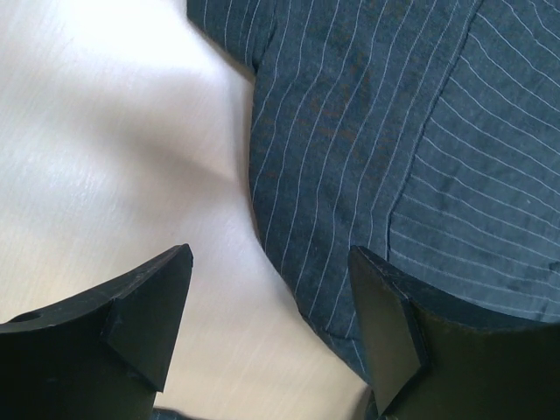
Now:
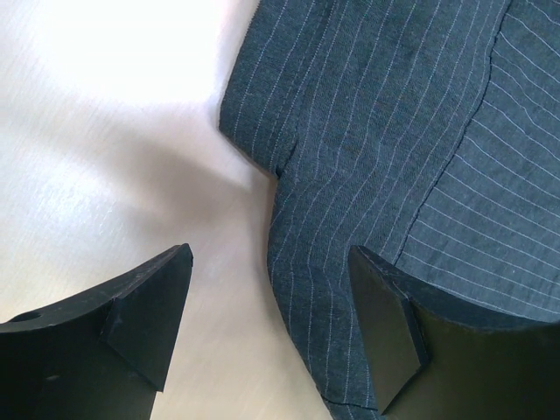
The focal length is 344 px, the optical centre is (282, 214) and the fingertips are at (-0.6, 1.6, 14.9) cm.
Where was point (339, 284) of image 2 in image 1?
[333, 212]
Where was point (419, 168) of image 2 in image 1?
[421, 73]
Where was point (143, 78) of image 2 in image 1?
out of view
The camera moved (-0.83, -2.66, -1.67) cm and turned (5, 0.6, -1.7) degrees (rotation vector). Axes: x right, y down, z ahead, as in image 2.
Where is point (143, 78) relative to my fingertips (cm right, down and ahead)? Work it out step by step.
In image 1: out of view, so can't triangulate
Depth ≈ 15.7 cm
Right of the camera = (x - centre x) * depth / focal length = (143 - 282) * 15.7 / 344 = -6.3 cm
Down from the camera = (y - centre y) * depth / focal length = (78 - 214) * 15.7 / 344 = -6.2 cm
Offset = (right, down, depth) - fingertips = (-6.3, -6.2, 15.7) - (-0.6, 1.6, 14.9) = (-5.7, -7.8, 0.8) cm
Between the fingers? no
